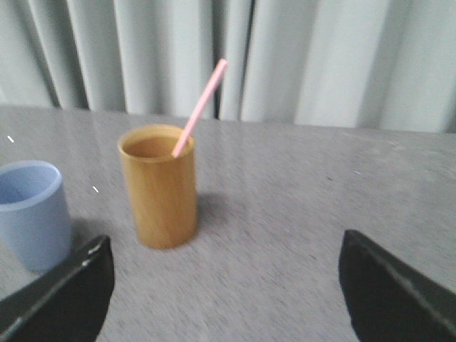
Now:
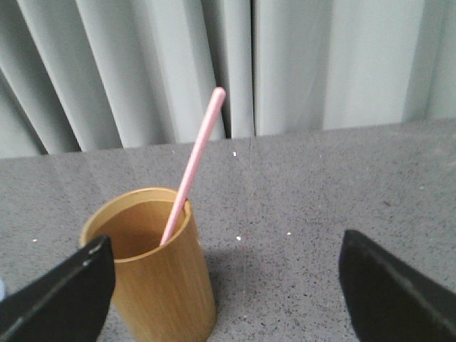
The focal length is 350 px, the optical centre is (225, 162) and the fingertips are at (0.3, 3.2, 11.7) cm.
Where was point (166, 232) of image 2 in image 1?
[176, 150]
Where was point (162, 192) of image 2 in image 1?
[172, 129]
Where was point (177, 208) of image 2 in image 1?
[185, 139]
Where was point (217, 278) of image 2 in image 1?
[198, 208]
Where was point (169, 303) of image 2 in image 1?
[170, 203]
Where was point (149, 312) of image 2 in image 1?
[157, 204]
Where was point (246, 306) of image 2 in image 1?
[217, 226]
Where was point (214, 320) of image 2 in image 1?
[194, 229]
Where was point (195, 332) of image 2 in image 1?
[182, 230]
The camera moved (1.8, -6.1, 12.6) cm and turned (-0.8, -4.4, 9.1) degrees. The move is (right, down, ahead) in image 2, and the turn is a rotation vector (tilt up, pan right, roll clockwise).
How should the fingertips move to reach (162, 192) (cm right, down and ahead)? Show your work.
Match in image 1: (172, 129)
Lens distortion: small
With the camera's turn undone = (172, 129) rotated by (0.8, 4.4, -9.1) degrees = (194, 131)
Parallax in y = 131 - 192 = -61 px
Pixels from centre = 131 - 162 = -31 px
Depth = (focal length · move down - pixels from centre · move ahead) / parallax = (350 · (-6.1) - (-31) · 12.6) / (-61) = (-2135 - (-390.6)) / (-61) = -1744.4 / (-61) = 28.6 cm
Right of the camera = (x - centre x) · depth / focal length = (162 - 225) · 28.6 / 350 = -5.1 cm
Down from the camera = (y - centre y) · depth / focal length = (192 - 162) · 28.6 / 350 = 2.5 cm
Offset = (right, down, depth) - fingertips = (-5.1, 2.5, 28.6) - (0.3, 3.2, 11.7) = (-5.4, -0.7, 16.9) cm
Would closing now pinch that exact spot? no
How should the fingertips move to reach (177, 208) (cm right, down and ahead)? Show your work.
Match in image 1: (185, 139)
Lens distortion: small
With the camera's turn undone = (185, 139) rotated by (0.8, 4.4, -9.1) degrees = (208, 139)
Parallax in y = 139 - 208 = -69 px
Pixels from centre = 139 - 162 = -23 px
Depth = (focal length · move down - pixels from centre · move ahead) / parallax = (350 · (-6.1) - (-23) · 12.6) / (-69) = (-2135 - (-289.8)) / (-69) = -1845.2 / (-69) = 26.7 cm
Right of the camera = (x - centre x) · depth / focal length = (177 - 225) · 26.7 / 350 = -3.7 cm
Down from the camera = (y - centre y) · depth / focal length = (208 - 162) · 26.7 / 350 = 3.5 cm
Offset = (right, down, depth) - fingertips = (-3.7, 3.5, 26.7) - (0.3, 3.2, 11.7) = (-4.0, 0.3, 15.0) cm
Would closing now pinch that exact spot? no
